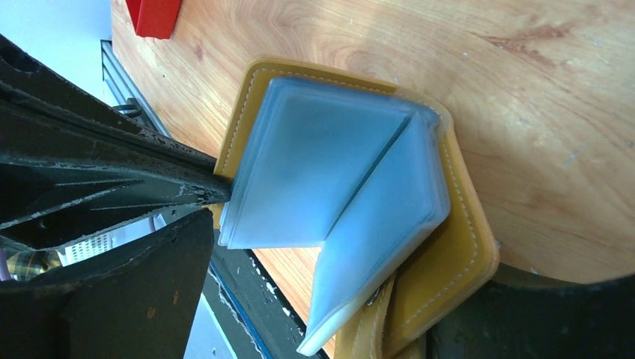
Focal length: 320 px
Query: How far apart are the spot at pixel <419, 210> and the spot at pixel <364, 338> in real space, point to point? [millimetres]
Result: 44 millimetres
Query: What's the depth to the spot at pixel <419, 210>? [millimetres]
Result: 83 millimetres
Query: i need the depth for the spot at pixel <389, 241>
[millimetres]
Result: 92 millimetres
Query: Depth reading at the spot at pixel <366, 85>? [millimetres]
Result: 110 millimetres
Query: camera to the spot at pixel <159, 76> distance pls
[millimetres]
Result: 379 millimetres
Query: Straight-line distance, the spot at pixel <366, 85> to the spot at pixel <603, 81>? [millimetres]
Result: 68 millimetres
